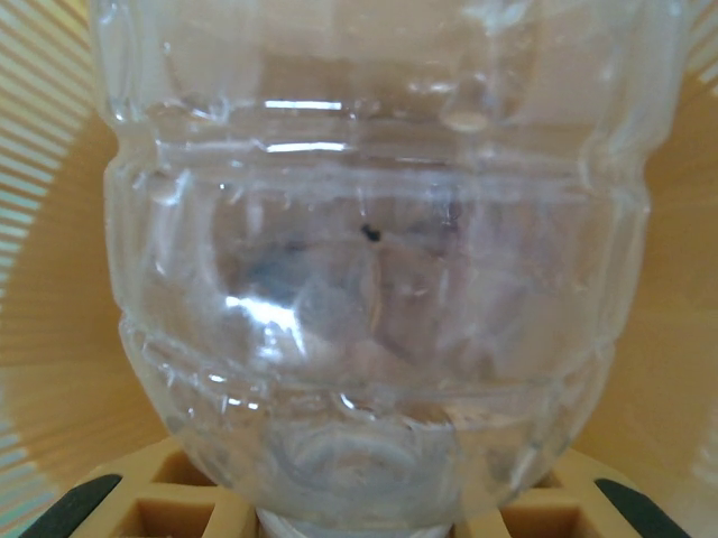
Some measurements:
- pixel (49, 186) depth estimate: 0.156 m
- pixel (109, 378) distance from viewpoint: 0.190 m
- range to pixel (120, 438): 0.177 m
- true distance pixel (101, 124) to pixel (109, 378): 0.105 m
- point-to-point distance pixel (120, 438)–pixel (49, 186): 0.101 m
